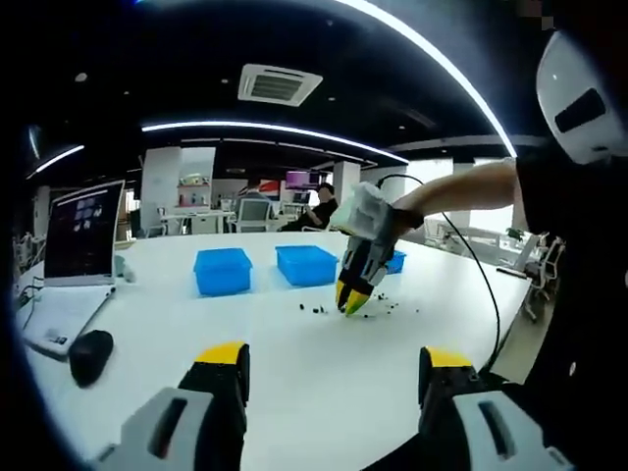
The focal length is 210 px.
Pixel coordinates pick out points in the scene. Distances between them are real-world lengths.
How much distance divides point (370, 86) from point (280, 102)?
126.3 centimetres

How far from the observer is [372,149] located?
4.137 m

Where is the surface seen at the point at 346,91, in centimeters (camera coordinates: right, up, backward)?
(25.1, 217.9, -216.3)

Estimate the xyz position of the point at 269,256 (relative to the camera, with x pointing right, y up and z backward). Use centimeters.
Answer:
(-19.2, -1.2, -65.7)

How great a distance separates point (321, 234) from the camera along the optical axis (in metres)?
1.255

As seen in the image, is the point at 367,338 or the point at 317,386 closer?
the point at 317,386

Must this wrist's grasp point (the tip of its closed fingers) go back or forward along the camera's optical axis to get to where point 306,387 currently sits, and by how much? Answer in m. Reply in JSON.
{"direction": "forward", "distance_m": 0.053}

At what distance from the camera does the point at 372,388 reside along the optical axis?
17.9 cm

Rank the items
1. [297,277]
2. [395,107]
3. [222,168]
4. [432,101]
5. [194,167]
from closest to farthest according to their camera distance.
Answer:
[297,277]
[432,101]
[395,107]
[194,167]
[222,168]

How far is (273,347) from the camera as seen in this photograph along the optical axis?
0.234 m

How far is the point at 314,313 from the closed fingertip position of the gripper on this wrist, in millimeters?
215

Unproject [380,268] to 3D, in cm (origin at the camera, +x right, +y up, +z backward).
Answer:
(7.6, -2.2, -29.4)

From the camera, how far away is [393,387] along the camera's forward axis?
17.8 cm

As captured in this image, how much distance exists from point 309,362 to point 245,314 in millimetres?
144

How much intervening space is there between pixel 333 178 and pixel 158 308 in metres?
5.122

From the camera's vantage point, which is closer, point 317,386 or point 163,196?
point 317,386

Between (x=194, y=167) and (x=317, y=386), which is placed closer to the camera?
(x=317, y=386)

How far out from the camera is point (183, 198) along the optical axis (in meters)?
3.143

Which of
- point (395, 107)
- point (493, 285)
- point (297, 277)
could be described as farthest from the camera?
point (395, 107)

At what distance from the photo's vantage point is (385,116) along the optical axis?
9.058ft

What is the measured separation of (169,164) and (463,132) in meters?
6.236

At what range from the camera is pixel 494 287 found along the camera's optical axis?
0.485 metres

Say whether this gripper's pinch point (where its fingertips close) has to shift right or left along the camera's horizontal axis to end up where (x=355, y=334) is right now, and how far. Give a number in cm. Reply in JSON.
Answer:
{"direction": "right", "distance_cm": 4.2}

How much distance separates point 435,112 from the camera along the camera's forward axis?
2272mm

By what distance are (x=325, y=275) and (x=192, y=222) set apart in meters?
3.024

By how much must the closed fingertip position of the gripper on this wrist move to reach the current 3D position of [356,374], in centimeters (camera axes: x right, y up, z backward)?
(3.4, -8.4, -7.5)

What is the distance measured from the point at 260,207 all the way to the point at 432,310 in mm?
2693
